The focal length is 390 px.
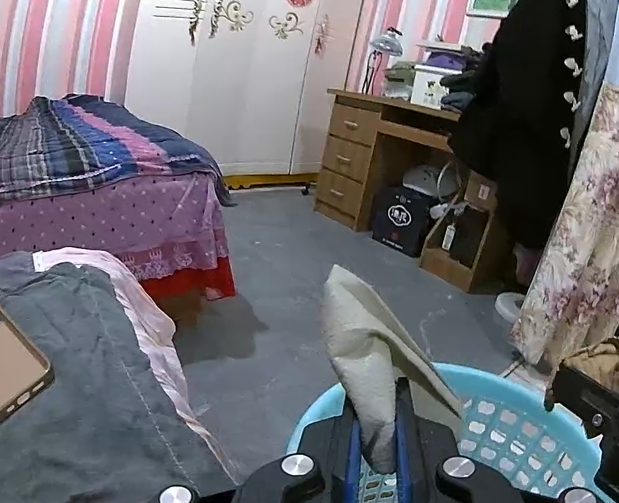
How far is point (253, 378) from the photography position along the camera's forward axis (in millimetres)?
959

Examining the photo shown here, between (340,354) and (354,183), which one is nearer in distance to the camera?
(340,354)

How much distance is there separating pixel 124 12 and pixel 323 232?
1.999 meters

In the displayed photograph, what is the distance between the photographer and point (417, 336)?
1.223m

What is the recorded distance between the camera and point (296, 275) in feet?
5.024

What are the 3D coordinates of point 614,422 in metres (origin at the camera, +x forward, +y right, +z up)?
(0.099, 0.108, -0.060)

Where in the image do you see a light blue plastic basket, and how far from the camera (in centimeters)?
(523, 450), 27.3 centimeters

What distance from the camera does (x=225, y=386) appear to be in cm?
92.0

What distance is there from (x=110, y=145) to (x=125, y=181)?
165mm

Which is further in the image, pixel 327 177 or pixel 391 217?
pixel 327 177

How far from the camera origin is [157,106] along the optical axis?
199.0 cm

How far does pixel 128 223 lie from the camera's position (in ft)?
2.757

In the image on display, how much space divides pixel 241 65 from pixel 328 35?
2.216 feet

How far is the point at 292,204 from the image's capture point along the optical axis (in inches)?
92.68

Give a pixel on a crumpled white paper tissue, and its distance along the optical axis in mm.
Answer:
[371, 348], 109 mm

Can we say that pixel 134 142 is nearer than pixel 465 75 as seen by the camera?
Yes

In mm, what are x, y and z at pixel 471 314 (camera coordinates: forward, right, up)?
(1400, 615, -234)

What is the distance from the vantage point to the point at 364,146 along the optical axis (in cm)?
195.0

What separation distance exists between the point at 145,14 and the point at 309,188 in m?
1.590
